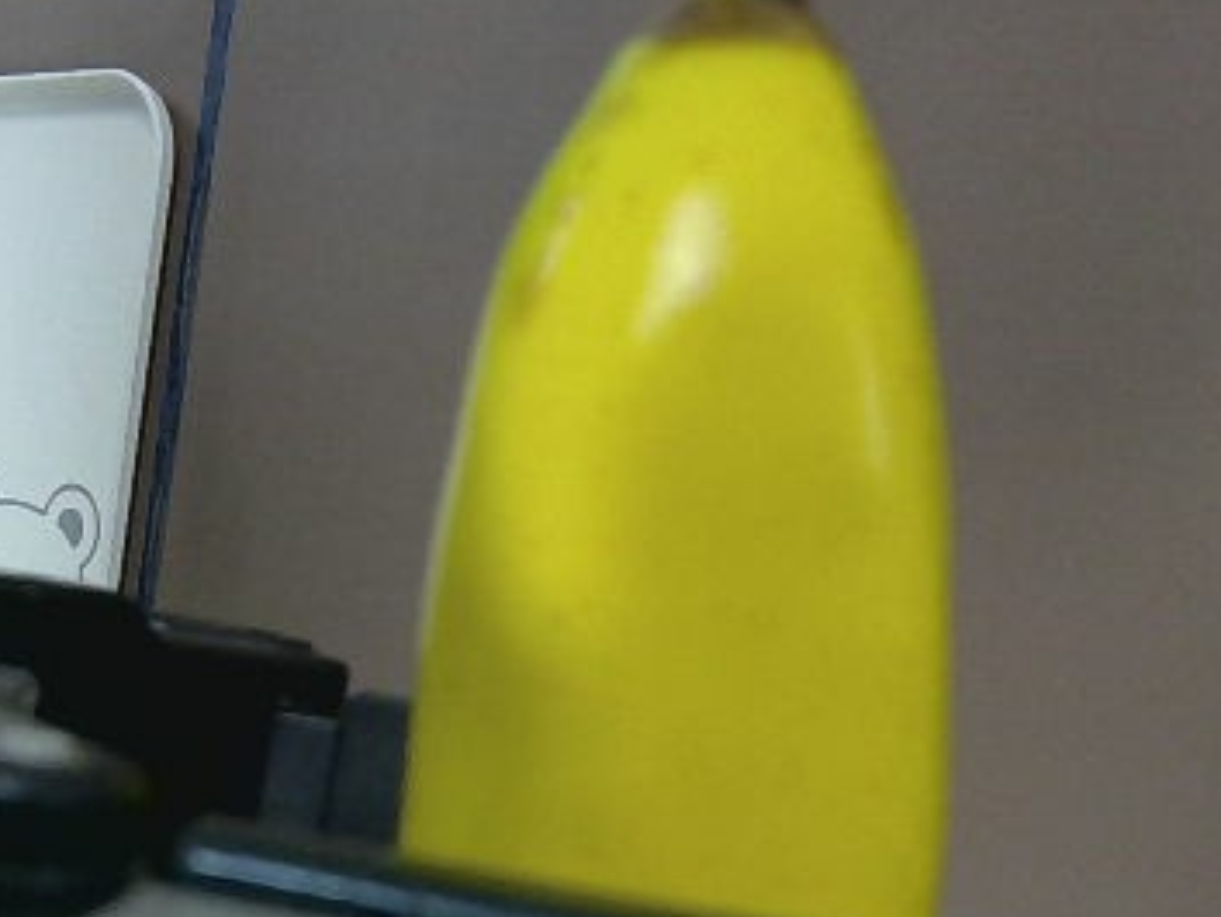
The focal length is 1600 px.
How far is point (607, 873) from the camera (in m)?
0.107
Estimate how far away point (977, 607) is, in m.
0.413
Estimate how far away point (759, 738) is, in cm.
10.6
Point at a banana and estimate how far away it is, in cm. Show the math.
Pixel: (679, 693)
Edges: (416, 725), (944, 758)
Size in the image = √((944 − 416)² + (758 − 725)²) = 529 px
Actual size ≈ 3.7 cm
Distance from the camera = focal length × actual size ÷ size in the image = 1600 × 3.7 ÷ 529 = 11.2 cm
